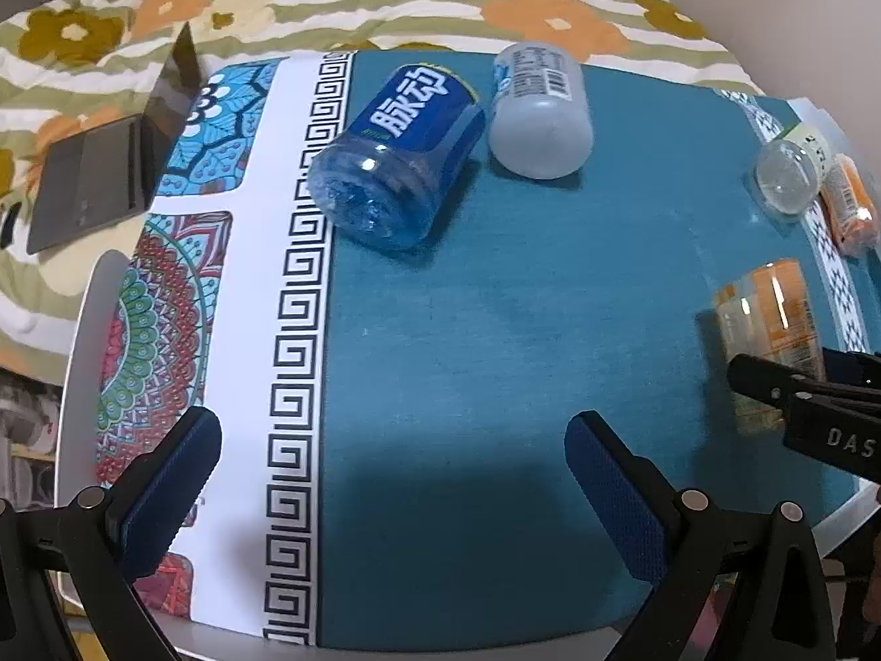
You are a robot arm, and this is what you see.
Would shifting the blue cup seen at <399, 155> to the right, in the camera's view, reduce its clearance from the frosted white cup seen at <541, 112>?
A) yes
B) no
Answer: A) yes
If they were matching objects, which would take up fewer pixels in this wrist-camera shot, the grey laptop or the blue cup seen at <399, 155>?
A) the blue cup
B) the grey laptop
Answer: B) the grey laptop
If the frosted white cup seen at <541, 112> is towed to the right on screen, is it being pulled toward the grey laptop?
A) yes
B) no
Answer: B) no
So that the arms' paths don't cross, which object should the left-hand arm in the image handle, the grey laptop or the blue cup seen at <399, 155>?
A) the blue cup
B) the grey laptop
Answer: B) the grey laptop
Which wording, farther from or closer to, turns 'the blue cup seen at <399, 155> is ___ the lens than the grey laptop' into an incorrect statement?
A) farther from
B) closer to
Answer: A) farther from
